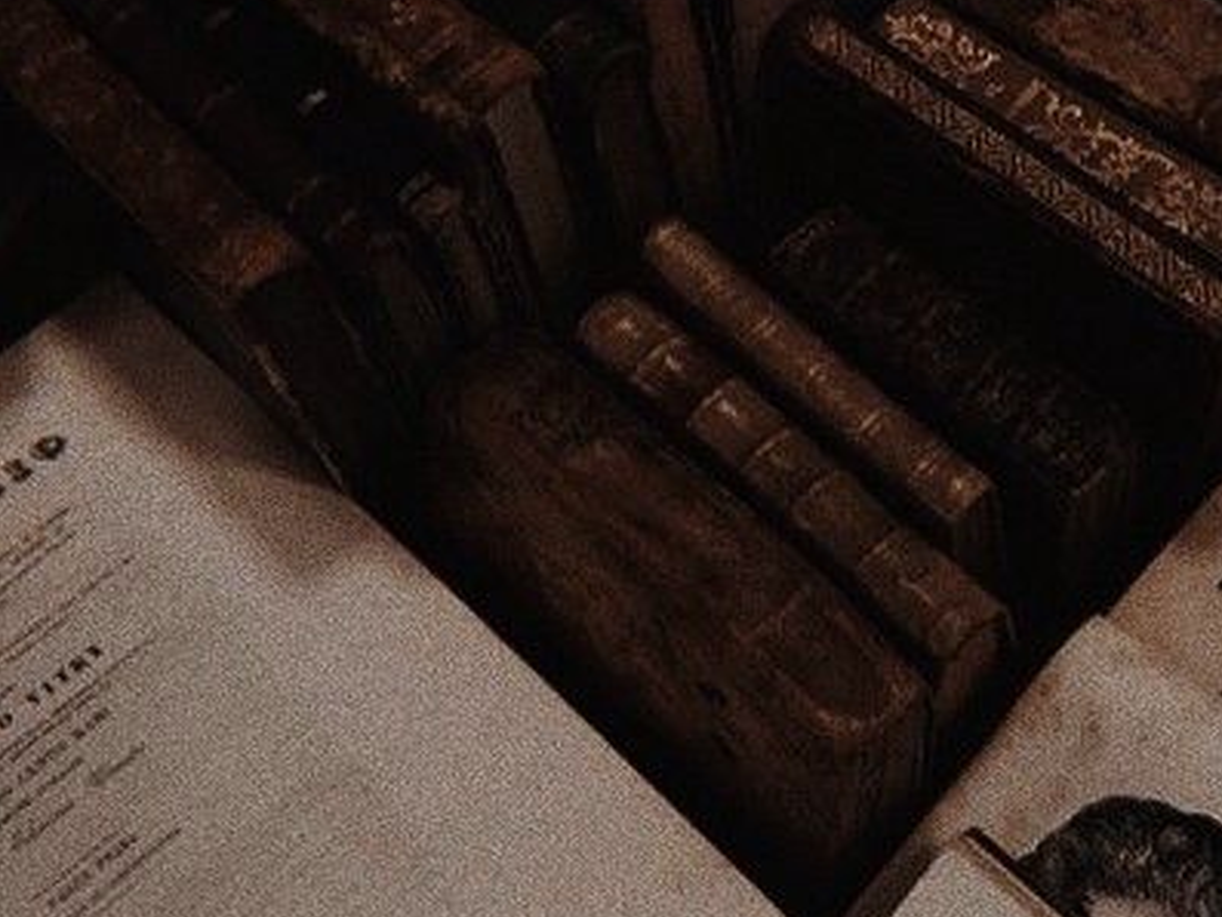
open gripper how much for the book spine @ <832, 395>, in cm? 1.7cm.
distance from camera to the book spine @ <832, 395>, in cm? 74.7cm.
